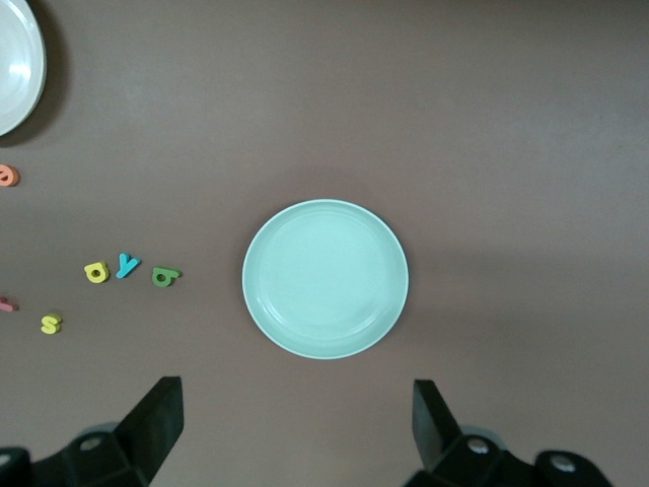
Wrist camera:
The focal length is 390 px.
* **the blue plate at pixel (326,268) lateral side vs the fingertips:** right
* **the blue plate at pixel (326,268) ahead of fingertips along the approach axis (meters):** 0.326
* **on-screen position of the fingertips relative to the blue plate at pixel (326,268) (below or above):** below
